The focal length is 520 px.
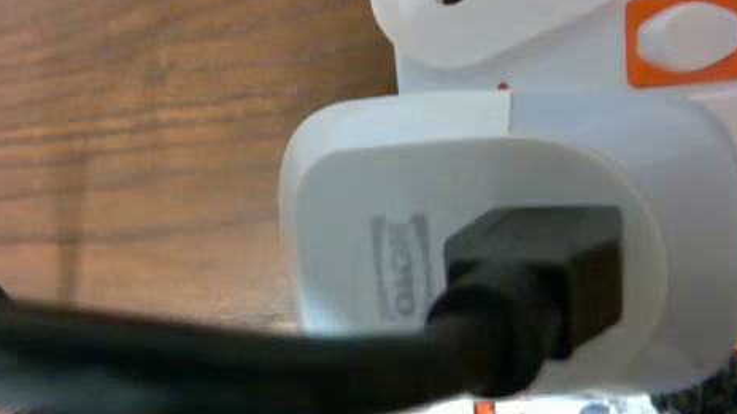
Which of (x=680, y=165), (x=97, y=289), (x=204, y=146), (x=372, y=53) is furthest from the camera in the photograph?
(x=97, y=289)

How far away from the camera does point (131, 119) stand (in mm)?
161

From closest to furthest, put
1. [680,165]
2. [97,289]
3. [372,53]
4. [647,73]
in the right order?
1. [680,165]
2. [647,73]
3. [372,53]
4. [97,289]

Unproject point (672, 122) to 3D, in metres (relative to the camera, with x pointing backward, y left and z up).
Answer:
(-0.065, -0.039, 0.011)

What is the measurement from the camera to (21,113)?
17.6 cm

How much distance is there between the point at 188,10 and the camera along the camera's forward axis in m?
0.147

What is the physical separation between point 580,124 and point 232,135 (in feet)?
0.352

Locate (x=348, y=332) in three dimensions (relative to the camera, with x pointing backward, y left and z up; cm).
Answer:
(-8.1, 0.3, -2.0)

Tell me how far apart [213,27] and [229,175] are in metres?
0.042

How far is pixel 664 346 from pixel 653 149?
2.5cm

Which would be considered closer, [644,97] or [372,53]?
[644,97]

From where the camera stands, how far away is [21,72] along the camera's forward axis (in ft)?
0.566

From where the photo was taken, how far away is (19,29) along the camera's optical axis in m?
0.169

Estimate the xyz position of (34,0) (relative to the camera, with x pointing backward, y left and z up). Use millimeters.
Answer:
(-165, 109, 67)

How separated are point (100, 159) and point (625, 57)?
0.506 feet

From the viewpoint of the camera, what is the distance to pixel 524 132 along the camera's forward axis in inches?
2.60

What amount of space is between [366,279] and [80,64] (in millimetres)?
138

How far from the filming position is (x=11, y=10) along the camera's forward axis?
0.169m

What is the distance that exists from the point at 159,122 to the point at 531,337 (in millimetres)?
148

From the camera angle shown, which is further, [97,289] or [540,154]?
[97,289]

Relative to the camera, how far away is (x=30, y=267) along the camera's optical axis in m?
0.189

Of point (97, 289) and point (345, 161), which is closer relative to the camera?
point (345, 161)

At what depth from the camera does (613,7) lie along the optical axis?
0.087 meters
